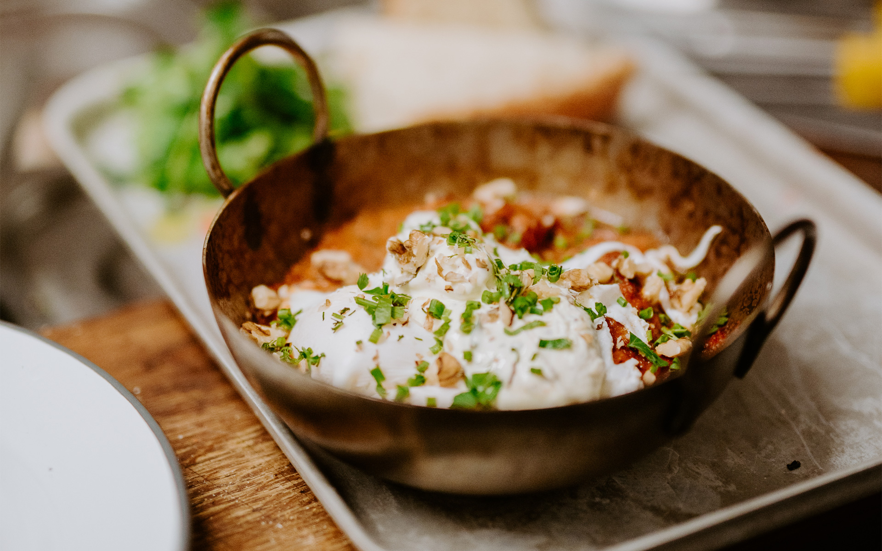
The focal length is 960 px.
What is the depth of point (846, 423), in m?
0.27
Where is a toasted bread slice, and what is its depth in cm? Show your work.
Pixel: (471, 74)
Edges: (336, 69), (627, 77)
Span in the image = sqrt((627 - 336)**2 + (77 - 69)**2) = 291 px
Actual span ~ 13.3 cm
Distance from the camera = focal length * actual span / span in the image = 960 * 13.3 / 291 = 43.9 cm
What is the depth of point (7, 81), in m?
0.54
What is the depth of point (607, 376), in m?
0.23
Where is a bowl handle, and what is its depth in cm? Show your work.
Pixel: (753, 331)
Edges: (667, 430), (806, 220)
Span in the image = sqrt((806 - 667)**2 + (430 - 220)**2) = 252 px
Actual span ~ 6.0 cm
Distance from the camera = focal length * actual span / span in the image = 960 * 6.0 / 252 = 22.9 cm
